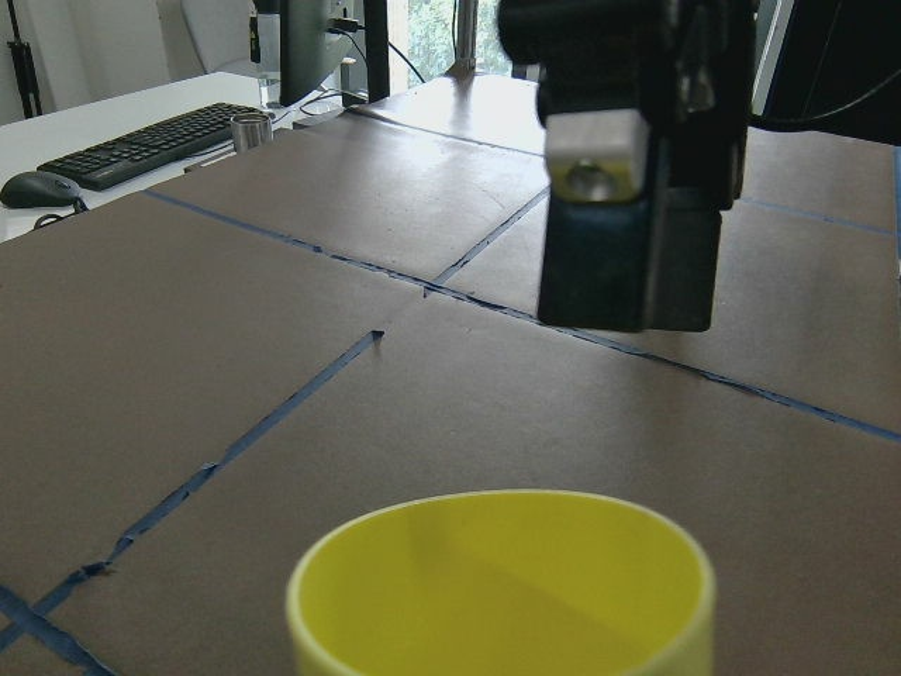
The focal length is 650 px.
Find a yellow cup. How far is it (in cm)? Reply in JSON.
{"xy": [496, 583], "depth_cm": 15.3}
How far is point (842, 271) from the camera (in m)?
0.674
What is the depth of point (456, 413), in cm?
46.7
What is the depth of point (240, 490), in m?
0.401
